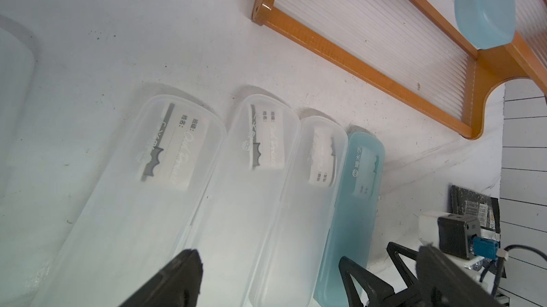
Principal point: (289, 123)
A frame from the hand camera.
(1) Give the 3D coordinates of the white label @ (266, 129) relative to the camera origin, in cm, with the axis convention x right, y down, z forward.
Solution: (-3.7, 0.4, 26.6)
